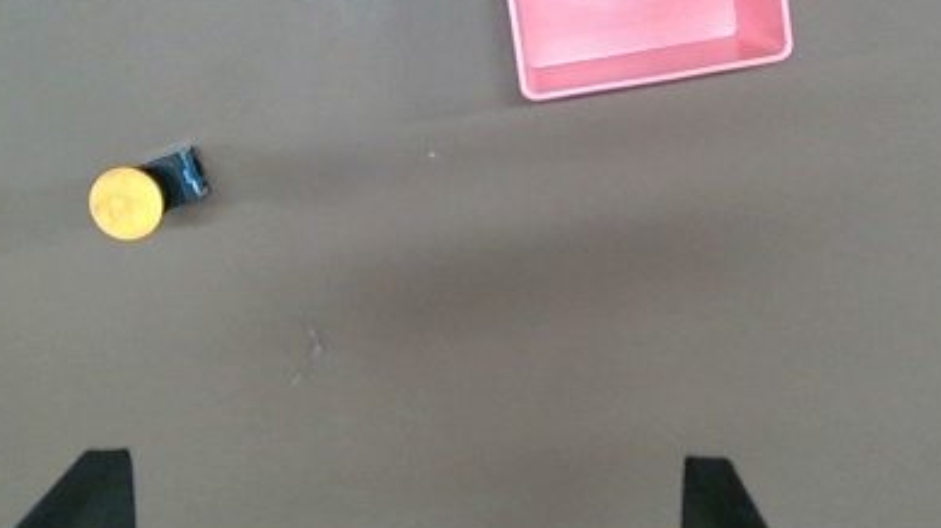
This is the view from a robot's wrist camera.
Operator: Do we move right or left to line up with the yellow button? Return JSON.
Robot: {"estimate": "left"}
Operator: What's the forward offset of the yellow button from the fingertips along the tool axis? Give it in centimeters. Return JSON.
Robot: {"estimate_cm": 32.3}
